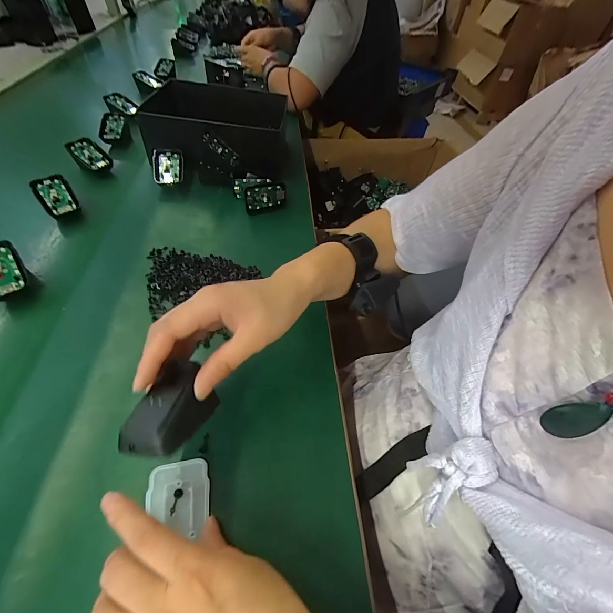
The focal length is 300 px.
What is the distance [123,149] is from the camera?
22.43 inches

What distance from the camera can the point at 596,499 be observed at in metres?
0.14

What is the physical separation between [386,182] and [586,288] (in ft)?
2.71

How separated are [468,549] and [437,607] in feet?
0.20

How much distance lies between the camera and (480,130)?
2.06 metres

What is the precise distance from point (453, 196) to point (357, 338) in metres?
0.45

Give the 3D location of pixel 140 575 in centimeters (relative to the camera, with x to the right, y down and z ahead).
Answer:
(-9.1, 14.8, 16.6)

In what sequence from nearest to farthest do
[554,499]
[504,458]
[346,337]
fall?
1. [554,499]
2. [504,458]
3. [346,337]

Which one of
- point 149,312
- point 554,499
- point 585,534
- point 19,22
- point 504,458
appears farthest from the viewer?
point 19,22

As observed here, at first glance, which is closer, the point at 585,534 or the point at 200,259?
the point at 585,534

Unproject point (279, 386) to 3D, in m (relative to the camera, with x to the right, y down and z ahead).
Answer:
(-0.029, 0.084, 0.320)

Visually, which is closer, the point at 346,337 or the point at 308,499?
the point at 308,499

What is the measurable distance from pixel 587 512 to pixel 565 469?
0.065ft

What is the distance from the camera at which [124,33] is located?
1.10 m

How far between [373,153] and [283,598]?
0.96m

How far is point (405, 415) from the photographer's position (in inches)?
11.83

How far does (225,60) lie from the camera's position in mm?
902

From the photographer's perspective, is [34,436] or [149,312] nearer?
[34,436]

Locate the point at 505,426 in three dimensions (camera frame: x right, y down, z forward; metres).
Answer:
(0.124, 0.074, 0.188)

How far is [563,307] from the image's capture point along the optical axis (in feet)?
0.55

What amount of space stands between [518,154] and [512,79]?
2246 millimetres

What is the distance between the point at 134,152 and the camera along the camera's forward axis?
23.10 inches

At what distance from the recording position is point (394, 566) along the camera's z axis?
0.876ft
